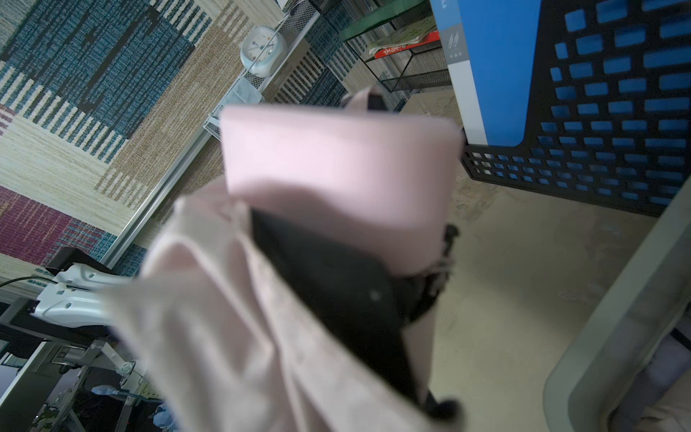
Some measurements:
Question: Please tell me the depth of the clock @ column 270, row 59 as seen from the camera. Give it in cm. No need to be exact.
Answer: Around 54 cm.

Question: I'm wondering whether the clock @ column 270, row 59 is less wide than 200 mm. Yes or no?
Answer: Yes

